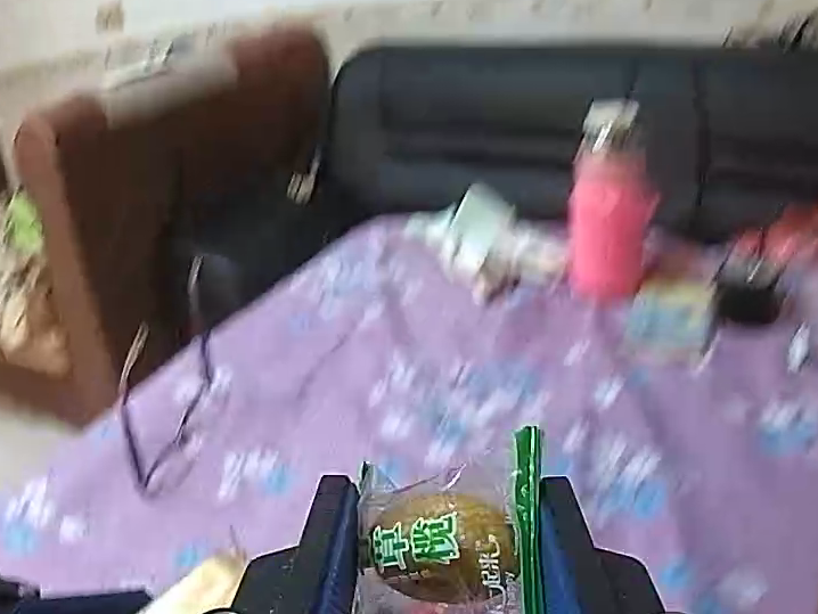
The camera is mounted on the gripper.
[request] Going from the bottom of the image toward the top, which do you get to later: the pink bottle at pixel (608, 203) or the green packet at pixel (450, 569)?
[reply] the pink bottle
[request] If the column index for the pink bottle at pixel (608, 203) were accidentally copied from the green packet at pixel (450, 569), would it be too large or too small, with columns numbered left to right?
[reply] too small
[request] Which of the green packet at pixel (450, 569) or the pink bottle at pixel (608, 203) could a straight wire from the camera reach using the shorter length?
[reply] the green packet
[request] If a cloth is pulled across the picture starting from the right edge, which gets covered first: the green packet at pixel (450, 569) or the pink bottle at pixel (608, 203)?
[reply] the pink bottle
